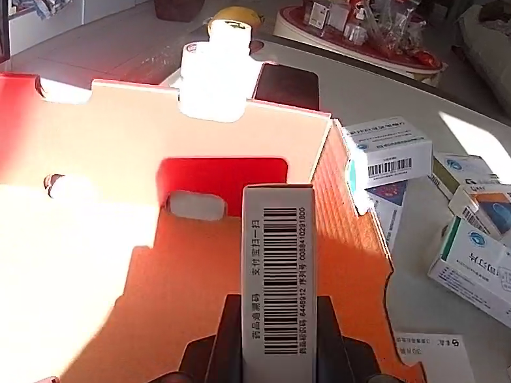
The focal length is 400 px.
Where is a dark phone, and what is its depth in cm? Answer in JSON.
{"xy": [288, 86], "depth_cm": 47.4}
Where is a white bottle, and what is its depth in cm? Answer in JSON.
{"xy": [216, 73], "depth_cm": 43.5}
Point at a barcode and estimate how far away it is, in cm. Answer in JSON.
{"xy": [279, 314], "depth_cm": 9.7}
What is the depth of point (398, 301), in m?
0.259
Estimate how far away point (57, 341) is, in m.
0.182
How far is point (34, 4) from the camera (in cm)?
142.8
